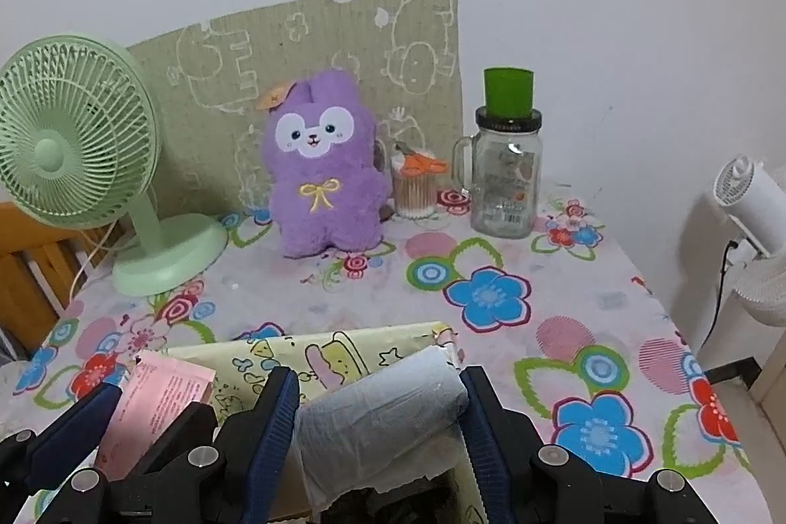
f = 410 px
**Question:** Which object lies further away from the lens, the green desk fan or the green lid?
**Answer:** The green lid.

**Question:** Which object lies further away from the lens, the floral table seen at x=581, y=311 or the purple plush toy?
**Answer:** The purple plush toy.

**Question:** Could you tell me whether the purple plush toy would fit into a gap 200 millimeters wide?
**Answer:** Yes.

